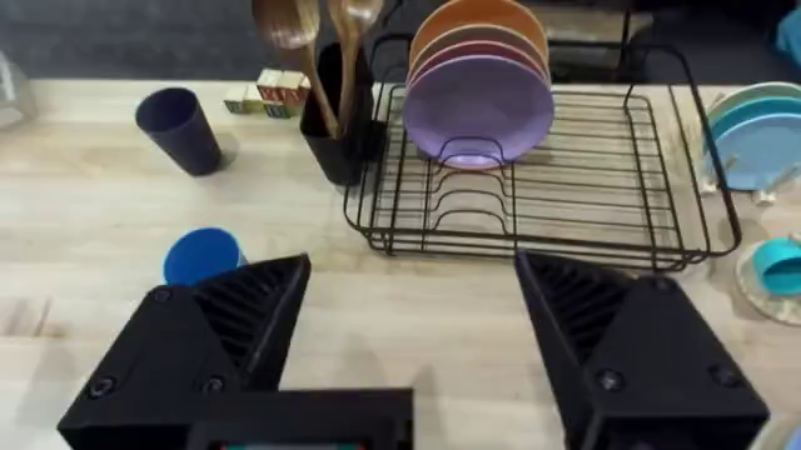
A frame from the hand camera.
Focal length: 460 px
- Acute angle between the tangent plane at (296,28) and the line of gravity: 51°
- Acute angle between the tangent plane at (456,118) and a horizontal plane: 79°
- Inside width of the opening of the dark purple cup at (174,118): 70 mm
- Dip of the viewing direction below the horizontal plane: 61°
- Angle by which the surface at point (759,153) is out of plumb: 10°
